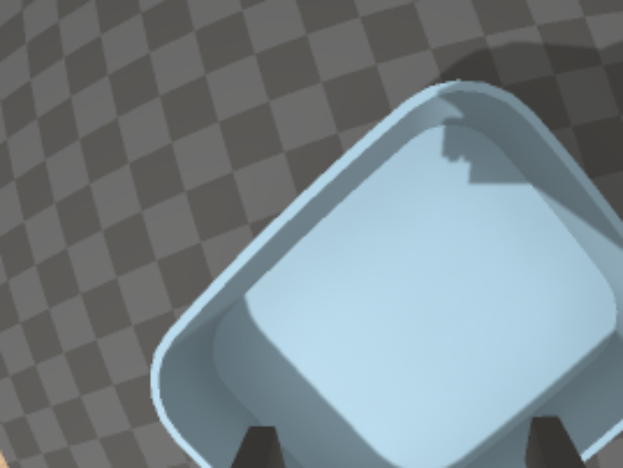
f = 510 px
For this image, determine the depth of the bin at pixel (422, 337). A rough figure will do. Don't use digits.

two hundred twenty-seven millimetres

How far from the camera would you say the spot at pixel (371, 200) is? A rough figure will do. Don't use digits.

two hundred thirty-one millimetres

Which of the spot at pixel (103, 154) and the spot at pixel (450, 383) is at the front, depth-wise?

the spot at pixel (450, 383)

Is the distance from the camera to the spot at pixel (121, 193) smaller than the distance from the camera to the spot at pixel (480, 334)? Answer yes or no.

no

How far does the spot at pixel (225, 100) lie from the point of view of this shot? A rough figure will do. Don't use digits.

two hundred forty-eight millimetres

camera to the spot at pixel (404, 401) distance pls
A rough figure will do. Don't use digits.

two hundred twenty-nine millimetres

